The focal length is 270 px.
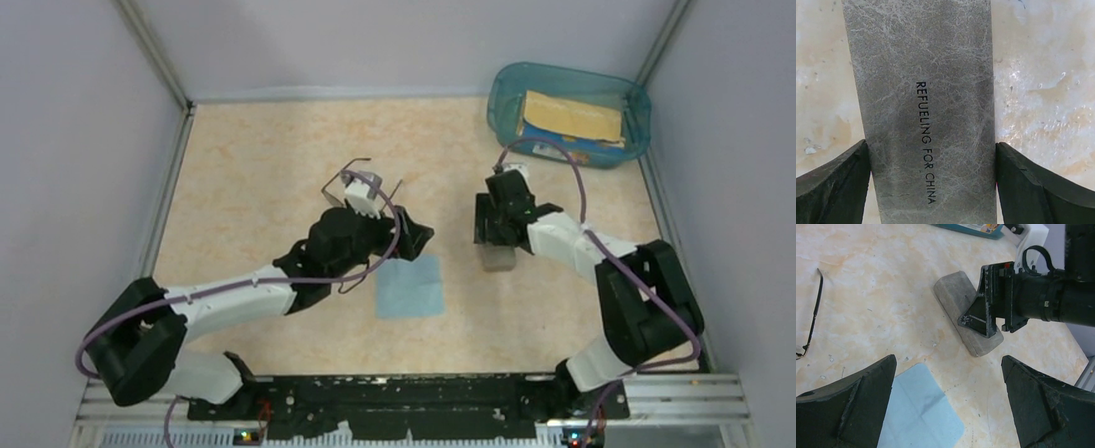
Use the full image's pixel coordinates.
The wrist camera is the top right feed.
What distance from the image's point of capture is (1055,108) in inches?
6.65

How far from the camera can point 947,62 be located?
11.9 centimetres

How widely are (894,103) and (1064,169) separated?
0.126 m

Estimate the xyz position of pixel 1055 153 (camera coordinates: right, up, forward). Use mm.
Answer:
(73, -28, 176)

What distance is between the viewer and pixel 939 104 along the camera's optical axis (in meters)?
0.125

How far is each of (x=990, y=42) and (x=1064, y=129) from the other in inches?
3.56

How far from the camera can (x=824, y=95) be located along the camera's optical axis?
169 millimetres

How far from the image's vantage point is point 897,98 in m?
0.125

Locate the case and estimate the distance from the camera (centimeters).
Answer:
[922,101], 12.5 centimeters

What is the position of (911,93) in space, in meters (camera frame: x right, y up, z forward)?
(-0.016, 0.009, 0.124)

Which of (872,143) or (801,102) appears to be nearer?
(872,143)

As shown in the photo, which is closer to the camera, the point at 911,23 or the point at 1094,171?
the point at 911,23

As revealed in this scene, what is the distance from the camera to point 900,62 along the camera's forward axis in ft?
0.395

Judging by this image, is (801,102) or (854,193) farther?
(801,102)

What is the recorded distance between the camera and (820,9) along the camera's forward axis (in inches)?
6.15

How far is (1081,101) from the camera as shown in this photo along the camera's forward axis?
0.549ft

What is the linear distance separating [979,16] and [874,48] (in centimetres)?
4.8

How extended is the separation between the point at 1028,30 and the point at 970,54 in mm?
60
